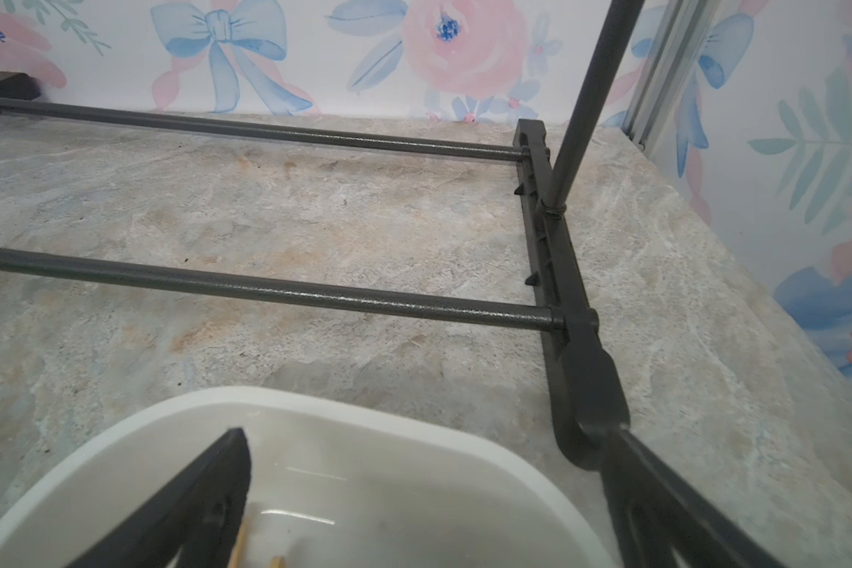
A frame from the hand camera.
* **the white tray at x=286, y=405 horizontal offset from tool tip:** left: 50 millimetres
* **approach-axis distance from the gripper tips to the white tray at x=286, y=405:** 22 millimetres
